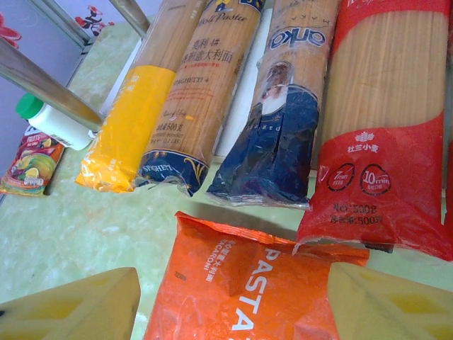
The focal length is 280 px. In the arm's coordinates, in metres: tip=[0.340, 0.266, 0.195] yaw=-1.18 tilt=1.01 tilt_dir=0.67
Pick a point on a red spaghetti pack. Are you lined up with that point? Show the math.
Red spaghetti pack: pixel (378, 191)
Where the gripper would land if lowered straight down: (308, 302)
Gap right in the picture: about 0.058 m
Gap up in the picture: about 0.052 m
Picture right, in the arm's axes = (cos(yaw), sin(yaw)) = (cos(-1.18), sin(-1.18)) = (0.381, -0.925)
Picture up, in the arm's axes = (-sin(yaw), cos(yaw)) = (0.925, 0.381)
Move = gap right * picture right + gap up * picture up = 0.058 * (0.381, -0.925) + 0.052 * (0.925, 0.381) = (0.070, -0.034) m
Goal = tip + move = (0.340, 0.266) + (0.070, -0.034) = (0.410, 0.232) m
Distance to move = sqrt(0.070^2 + (-0.034)^2) = 0.078 m
Lined up (within 0.02 m)? 0.078 >= 0.02, so no
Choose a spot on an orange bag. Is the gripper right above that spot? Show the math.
Orange bag: pixel (235, 283)
Where the gripper would land if lowered straight down: (308, 302)
Gap right in the picture: about -0.054 m
Gap up in the picture: about 0.016 m
Picture right, in the arm's axes = (cos(yaw), sin(yaw)) = (cos(-1.18), sin(-1.18)) = (0.381, -0.925)
Picture up, in the arm's axes = (-sin(yaw), cos(yaw)) = (0.925, 0.381)
Move = gap right * picture right + gap up * picture up = -0.054 * (0.381, -0.925) + 0.016 * (0.925, 0.381) = (-0.006, 0.056) m
Goal = tip + move = (0.340, 0.266) + (-0.006, 0.056) = (0.334, 0.322) m
Distance to move = sqrt((-0.006)^2 + 0.056^2) = 0.056 m
Lined up (within 0.02 m)? 0.056 >= 0.02, so no
